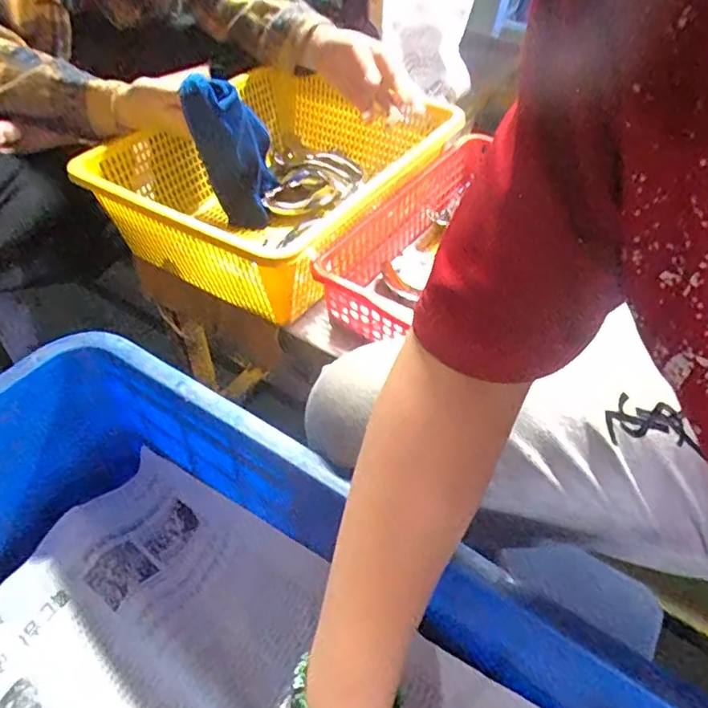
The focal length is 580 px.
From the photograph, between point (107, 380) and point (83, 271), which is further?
point (83, 271)

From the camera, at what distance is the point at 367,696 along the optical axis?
26.8 centimetres

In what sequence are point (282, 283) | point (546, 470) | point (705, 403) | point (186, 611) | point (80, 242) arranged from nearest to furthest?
point (705, 403)
point (546, 470)
point (186, 611)
point (282, 283)
point (80, 242)

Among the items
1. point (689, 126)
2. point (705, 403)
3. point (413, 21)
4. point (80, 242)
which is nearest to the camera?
point (689, 126)

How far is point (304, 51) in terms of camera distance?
76.2 centimetres

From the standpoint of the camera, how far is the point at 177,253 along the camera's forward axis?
0.636 meters

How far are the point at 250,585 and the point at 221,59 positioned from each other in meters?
0.767

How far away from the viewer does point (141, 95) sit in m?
0.654

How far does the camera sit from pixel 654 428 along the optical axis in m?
0.382

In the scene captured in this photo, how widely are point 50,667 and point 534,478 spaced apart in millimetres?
373

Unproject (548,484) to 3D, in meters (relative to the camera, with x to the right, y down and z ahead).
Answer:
(0.126, 0.084, 0.377)

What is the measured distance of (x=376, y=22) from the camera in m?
0.929

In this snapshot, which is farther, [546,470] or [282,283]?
[282,283]

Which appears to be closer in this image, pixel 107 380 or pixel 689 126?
pixel 689 126

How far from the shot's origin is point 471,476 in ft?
0.961

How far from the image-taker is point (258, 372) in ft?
3.437

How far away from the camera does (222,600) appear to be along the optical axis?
0.451 m

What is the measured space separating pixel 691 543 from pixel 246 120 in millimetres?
609

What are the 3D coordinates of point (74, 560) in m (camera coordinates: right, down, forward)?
(-0.220, 0.162, 0.458)

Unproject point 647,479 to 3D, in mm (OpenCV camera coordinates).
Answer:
(191, 82, 380)

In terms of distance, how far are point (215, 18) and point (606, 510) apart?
0.850 m

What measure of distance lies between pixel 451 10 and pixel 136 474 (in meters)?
1.233

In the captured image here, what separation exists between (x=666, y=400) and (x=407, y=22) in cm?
111.5
